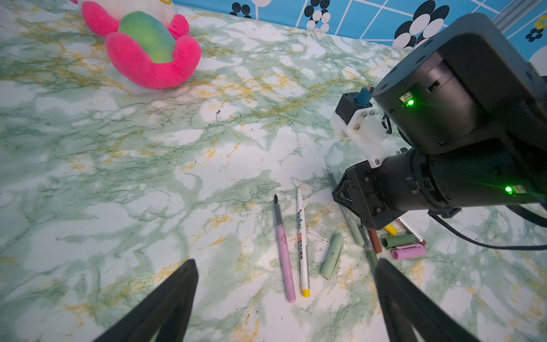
<question>If the photo is trimmed a little at a time from the bottom, which of the pink pen at (x=280, y=229) or the pink plush toy at (x=143, y=58) gets cut off first?
A: the pink pen B: the pink plush toy</question>
<answer>A</answer>
<question>Which way should I slide the crop box to centre the pink plush toy at (x=143, y=58), right or left?
A: left B: right</question>
<answer>A</answer>
<question>In a mirror-image copy of the picture, is the pink plush toy at (x=143, y=58) farther left than the thin white pen at (x=302, y=242)?
A: no B: yes</question>
<answer>A</answer>
